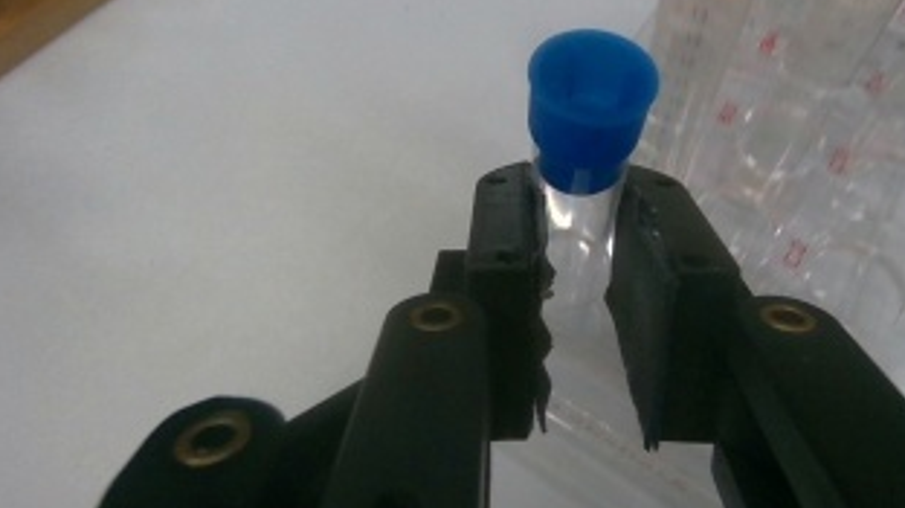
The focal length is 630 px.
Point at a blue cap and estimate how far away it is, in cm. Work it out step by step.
Location: (593, 71)
Edge pixels: (529, 111), (645, 111)
Size in pixels = 645 - 529 = 116 px
Real size ≈ 1.2 cm
Distance from the camera = focal length × real size / size in pixels = 630 × 1.2 / 116 = 6.5 cm
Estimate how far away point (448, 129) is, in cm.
22.5
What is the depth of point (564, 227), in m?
0.087
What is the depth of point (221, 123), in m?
0.232
